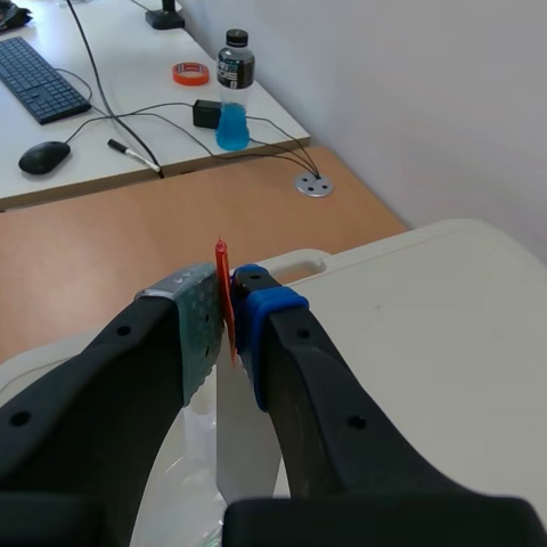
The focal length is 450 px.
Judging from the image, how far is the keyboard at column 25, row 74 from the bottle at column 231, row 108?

Just about 52.9 centimetres.

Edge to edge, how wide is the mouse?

About 5.4 centimetres, judging by the image.

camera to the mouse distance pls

Around 80.8 centimetres.

